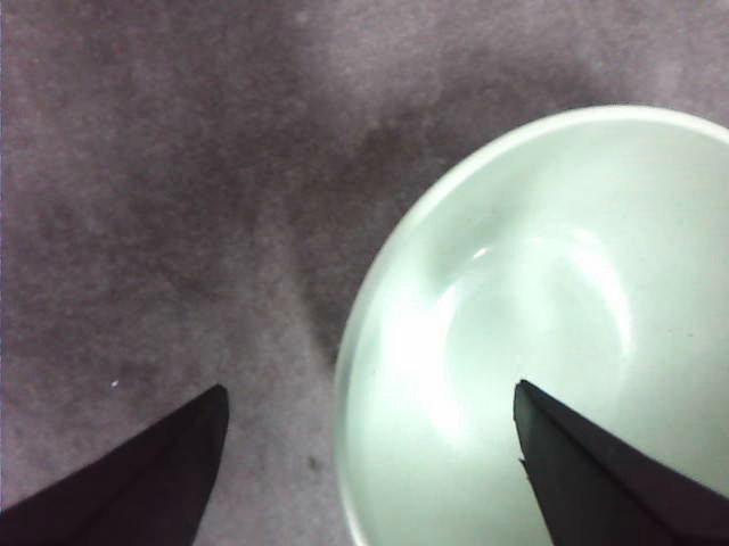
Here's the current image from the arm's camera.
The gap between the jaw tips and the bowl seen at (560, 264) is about 8 centimeters.
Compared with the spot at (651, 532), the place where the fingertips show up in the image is higher.
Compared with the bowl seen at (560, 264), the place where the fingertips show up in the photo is lower.
